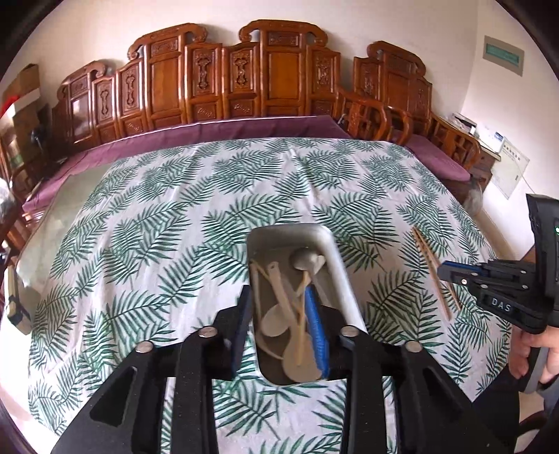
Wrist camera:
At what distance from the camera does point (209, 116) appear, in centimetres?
107.4 cm.
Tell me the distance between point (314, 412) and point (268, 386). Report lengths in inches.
2.6 in.
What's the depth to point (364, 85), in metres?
1.057 m.
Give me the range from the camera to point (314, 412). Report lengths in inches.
7.4 in.
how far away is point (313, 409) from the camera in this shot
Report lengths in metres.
0.191 m.
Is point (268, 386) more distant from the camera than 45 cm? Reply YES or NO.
NO.
